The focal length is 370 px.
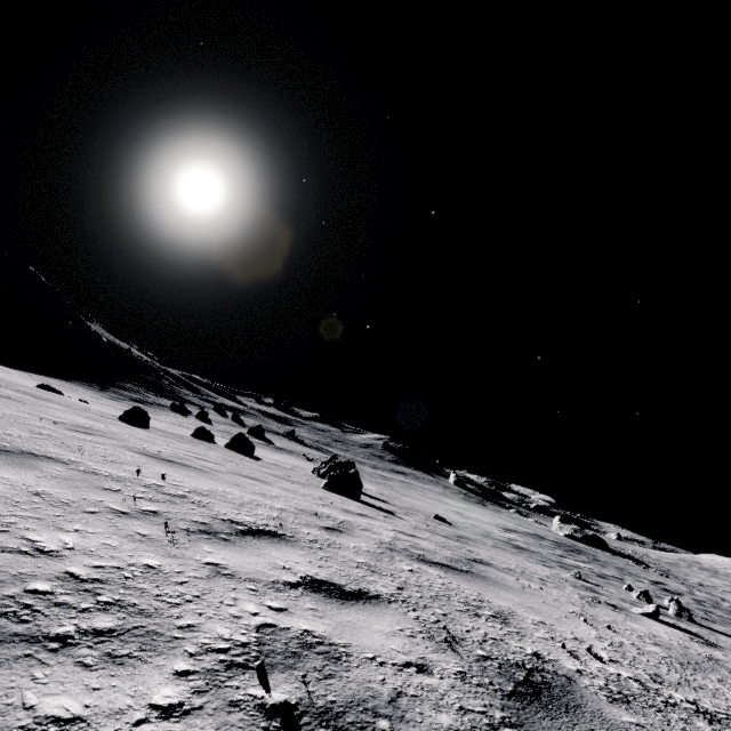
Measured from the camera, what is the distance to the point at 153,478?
3871 millimetres

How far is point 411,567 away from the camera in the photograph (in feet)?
11.9

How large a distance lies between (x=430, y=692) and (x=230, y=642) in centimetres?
82

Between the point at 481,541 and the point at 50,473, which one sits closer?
the point at 50,473

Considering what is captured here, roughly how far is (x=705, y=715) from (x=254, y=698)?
9.24 ft

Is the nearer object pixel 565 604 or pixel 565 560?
pixel 565 604

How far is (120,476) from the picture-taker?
3.44 metres

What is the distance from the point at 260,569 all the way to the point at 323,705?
1164 millimetres

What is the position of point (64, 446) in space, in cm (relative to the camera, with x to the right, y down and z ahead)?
(-332, 89, 403)

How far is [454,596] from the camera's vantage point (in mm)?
3037

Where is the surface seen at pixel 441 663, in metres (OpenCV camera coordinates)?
(0.37, 1.43, 1.76)

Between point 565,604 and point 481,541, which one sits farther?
point 481,541

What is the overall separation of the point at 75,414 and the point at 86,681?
897 centimetres

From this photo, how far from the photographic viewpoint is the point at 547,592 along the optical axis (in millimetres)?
4793

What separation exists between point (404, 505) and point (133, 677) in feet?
55.2

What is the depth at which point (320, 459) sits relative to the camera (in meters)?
33.2

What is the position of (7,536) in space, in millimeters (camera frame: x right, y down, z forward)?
(-1596, 761, 1629)

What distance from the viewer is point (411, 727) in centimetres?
122

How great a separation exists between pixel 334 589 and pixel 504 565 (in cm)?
500

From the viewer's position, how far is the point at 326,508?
19.2 feet

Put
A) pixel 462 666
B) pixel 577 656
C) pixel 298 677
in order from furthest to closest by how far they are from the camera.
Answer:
pixel 577 656 → pixel 462 666 → pixel 298 677

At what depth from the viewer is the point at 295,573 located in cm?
235

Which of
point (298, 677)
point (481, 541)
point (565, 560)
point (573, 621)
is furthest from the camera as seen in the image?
point (565, 560)
